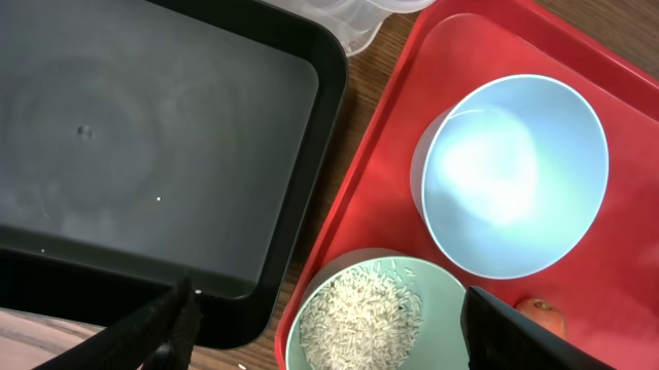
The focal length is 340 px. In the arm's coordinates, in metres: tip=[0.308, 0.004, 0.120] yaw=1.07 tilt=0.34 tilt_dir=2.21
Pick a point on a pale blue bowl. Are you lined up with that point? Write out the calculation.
Pale blue bowl: at (509, 176)
Spot straight below the gripper: (304, 222)
Gap right in the picture ≈ 0.152 m
Gap up in the picture ≈ 0.020 m
Picture right, in the arm's axes = (cos(yaw), sin(yaw)) = (cos(1.07), sin(1.07)) = (0.480, 0.877)
Picture up, in the arm's axes = (-sin(yaw), cos(yaw)) = (-0.877, 0.480)
Move = gap right * picture right + gap up * picture up = 0.152 * (0.480, 0.877) + 0.020 * (-0.877, 0.480) = (0.055, 0.143) m
Goal = tip + move = (0.308, 0.004) + (0.055, 0.143) = (0.363, 0.147) m
Distance to move = sqrt(0.055^2 + 0.143^2) = 0.153 m
Lined up (within 0.02 m)? 0.153 >= 0.02, so no
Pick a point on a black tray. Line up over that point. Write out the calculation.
Black tray: at (170, 96)
Spot straight below the gripper: (304, 222)
Gap right in the picture ≈ -0.078 m
Gap up in the picture ≈ 0.071 m
Picture right, in the arm's axes = (cos(yaw), sin(yaw)) = (cos(1.07), sin(1.07)) = (0.480, 0.877)
Picture up, in the arm's axes = (-sin(yaw), cos(yaw)) = (-0.877, 0.480)
Move = gap right * picture right + gap up * picture up = -0.078 * (0.480, 0.877) + 0.071 * (-0.877, 0.480) = (-0.100, -0.034) m
Goal = tip + move = (0.308, 0.004) + (-0.100, -0.034) = (0.208, -0.030) m
Distance to move = sqrt((-0.100)^2 + (-0.034)^2) = 0.106 m
Lined up already (within 0.02 m)? 0.106 >= 0.02, so no
